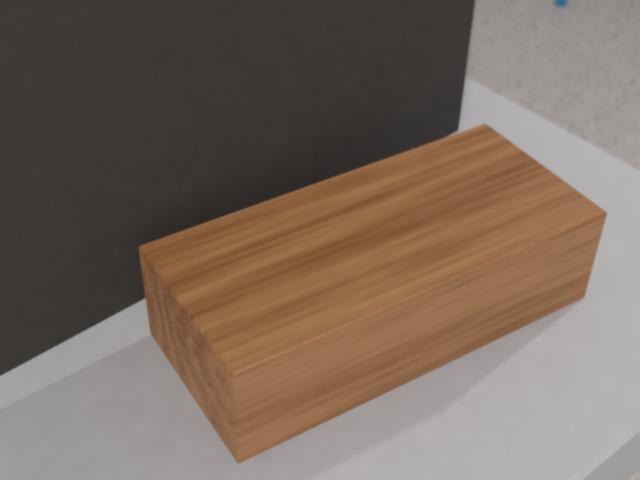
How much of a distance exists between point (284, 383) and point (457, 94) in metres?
0.16

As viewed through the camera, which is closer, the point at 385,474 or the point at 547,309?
the point at 385,474

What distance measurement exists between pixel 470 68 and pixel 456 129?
1.71 meters

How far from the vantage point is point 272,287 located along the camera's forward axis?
0.25 meters

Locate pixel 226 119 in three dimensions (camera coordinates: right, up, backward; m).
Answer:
(-0.028, 0.036, -0.278)

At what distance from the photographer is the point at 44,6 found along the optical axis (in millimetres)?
219

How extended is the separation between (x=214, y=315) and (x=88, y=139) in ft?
0.19

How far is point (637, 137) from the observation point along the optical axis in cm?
182.9

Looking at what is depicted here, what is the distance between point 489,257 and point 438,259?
0.01 metres

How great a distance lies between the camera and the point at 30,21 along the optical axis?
0.717ft

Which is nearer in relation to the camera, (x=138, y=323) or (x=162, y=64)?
(x=162, y=64)

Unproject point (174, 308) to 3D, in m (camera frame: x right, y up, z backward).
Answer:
(-0.038, -0.018, -0.248)

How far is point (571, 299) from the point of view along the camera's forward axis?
0.29m

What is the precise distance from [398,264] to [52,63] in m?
0.10

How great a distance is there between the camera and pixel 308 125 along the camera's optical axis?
305 millimetres

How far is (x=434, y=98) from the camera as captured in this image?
1.138 feet

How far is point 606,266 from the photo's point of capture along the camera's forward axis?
308 mm

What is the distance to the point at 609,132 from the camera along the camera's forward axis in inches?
72.46

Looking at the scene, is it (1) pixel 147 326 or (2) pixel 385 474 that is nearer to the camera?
(2) pixel 385 474

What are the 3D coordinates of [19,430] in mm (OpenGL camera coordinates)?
(-80, -51, -253)

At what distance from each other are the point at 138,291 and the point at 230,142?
0.176 ft
